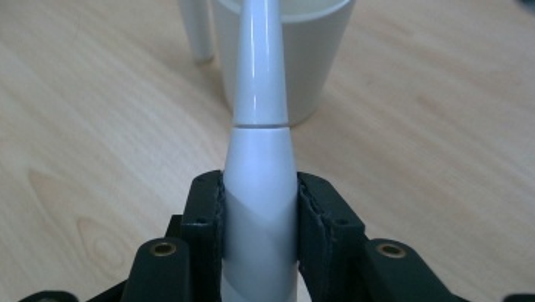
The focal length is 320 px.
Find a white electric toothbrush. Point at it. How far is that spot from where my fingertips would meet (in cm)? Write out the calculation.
Where the fingertips would meet: pixel (256, 196), depth ≈ 11.2 cm
White electric toothbrush: pixel (259, 283), depth ≈ 9.0 cm
Forward = object depth − fingertip depth = 9.0 − 11.2 = -2.2 cm
Right of the fingertips ≈ -0.1 cm
Down from the fingertips ≈ 2.3 cm
Straight-line distance = √(forward² + right² + down²) = √((-2.2)² + (-0.1)² + 2.3²) = 3.2 cm
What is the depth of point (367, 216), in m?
0.200
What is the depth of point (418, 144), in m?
0.219
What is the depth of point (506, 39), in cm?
25.1
